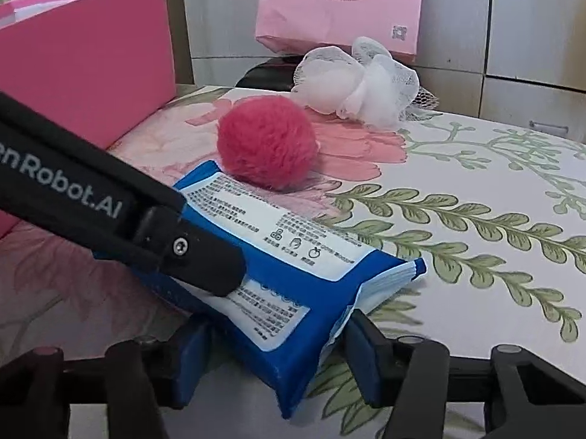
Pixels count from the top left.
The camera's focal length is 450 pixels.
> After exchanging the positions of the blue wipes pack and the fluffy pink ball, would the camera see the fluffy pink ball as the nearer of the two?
yes
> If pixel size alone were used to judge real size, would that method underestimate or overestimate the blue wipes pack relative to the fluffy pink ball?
overestimate
